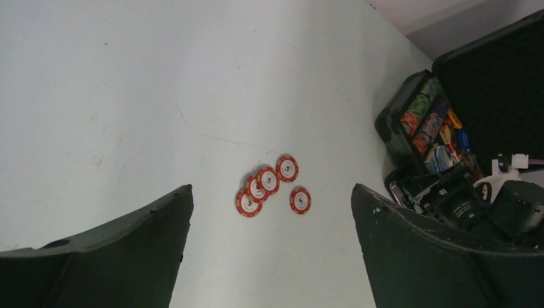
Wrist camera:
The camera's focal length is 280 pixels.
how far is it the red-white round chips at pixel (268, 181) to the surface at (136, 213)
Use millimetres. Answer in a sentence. The red-white round chips at pixel (268, 181) and the surface at (136, 213) are 286 mm apart.
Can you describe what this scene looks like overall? Two dark gripper fingers reach in from the bottom over a pale, mostly bare surface with some red and white poker-style chips on it. At the right there is a dark open case or box with colourful items inside, next to some black equipment.
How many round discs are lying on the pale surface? There are five round discs on the surface.
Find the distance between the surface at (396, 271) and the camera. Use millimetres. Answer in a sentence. From the viewpoint of this photo, the surface at (396, 271) is 94 mm away.
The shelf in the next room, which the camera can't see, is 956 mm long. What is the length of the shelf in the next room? The shelf in the next room is 956 mm long.
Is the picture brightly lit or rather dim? Rather dim, with soft, muted light.
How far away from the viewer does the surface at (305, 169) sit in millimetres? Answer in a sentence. The distance between the lens and the surface at (305, 169) is 430 mm.
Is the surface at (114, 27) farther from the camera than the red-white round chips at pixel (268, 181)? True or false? false
